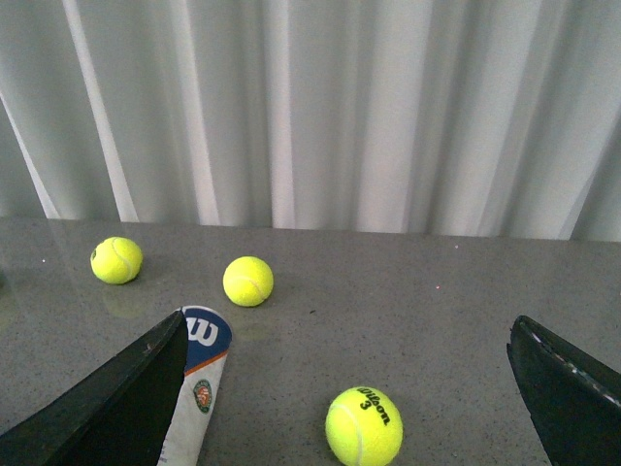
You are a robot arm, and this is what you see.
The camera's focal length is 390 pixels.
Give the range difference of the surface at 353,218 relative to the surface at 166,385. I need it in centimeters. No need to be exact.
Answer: Approx. 64 cm
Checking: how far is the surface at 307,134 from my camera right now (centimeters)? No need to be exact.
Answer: Approx. 63 cm
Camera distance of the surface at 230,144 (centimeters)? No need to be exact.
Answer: Approx. 65 cm
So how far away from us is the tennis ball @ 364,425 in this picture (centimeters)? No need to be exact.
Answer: Approx. 31 cm
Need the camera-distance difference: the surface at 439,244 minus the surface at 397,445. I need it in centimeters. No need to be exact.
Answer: Approx. 37 cm
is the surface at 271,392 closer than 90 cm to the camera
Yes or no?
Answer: Yes
